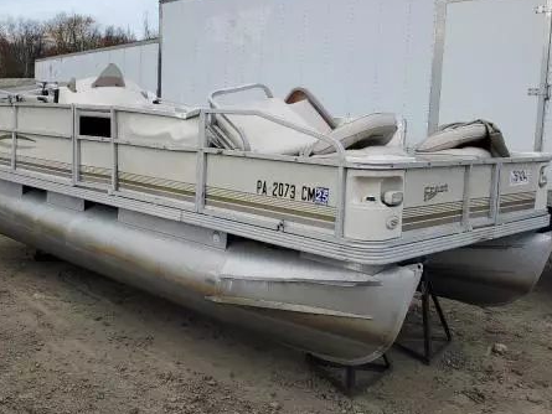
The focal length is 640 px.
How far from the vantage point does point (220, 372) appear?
13.7 feet

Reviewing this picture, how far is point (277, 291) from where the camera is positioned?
3662mm

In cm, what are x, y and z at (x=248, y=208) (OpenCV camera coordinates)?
(-17, 1, 387)

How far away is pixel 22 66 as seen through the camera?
56041mm

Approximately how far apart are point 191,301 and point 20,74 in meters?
55.7

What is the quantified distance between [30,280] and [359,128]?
12.2ft

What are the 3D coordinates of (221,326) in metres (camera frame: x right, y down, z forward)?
(-0.42, 0.92, 4.98)

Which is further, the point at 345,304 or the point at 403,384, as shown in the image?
the point at 403,384

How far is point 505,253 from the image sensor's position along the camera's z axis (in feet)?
15.5

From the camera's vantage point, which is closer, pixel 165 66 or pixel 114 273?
pixel 114 273

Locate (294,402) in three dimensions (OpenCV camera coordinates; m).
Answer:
(0.11, 1.14, 3.83)

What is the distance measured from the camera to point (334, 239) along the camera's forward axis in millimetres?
3397

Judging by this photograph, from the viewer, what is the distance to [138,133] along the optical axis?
467cm

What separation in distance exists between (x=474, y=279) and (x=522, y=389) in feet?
2.95

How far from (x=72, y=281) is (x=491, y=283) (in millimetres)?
3697

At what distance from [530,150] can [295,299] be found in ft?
10.6

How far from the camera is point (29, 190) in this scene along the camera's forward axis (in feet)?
19.6

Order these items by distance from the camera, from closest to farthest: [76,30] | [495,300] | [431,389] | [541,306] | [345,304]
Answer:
1. [345,304]
2. [431,389]
3. [495,300]
4. [541,306]
5. [76,30]

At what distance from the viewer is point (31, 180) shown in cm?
568

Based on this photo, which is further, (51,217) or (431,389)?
(51,217)

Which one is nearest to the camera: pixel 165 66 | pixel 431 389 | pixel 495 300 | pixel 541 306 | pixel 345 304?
pixel 345 304

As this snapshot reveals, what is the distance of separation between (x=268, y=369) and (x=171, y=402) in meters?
0.77

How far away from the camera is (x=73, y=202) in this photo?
533 centimetres
